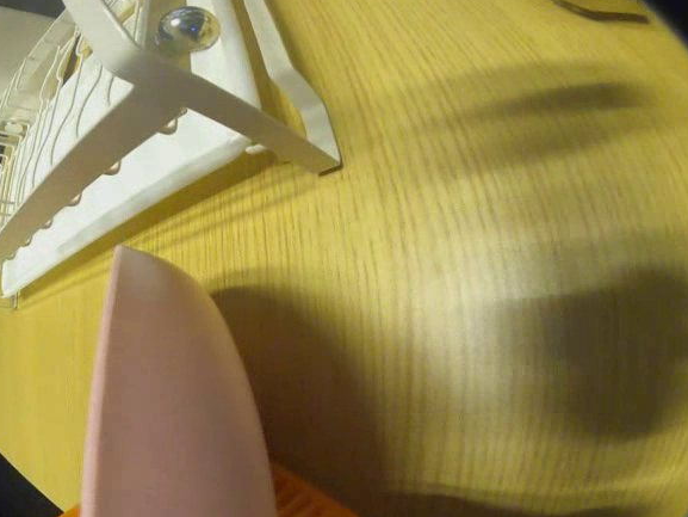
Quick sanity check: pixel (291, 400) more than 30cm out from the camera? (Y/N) N.
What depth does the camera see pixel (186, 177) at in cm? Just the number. 15.3
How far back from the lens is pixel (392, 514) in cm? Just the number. 11.0
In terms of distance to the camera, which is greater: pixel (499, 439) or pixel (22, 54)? pixel (22, 54)
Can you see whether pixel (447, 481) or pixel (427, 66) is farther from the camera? pixel (427, 66)
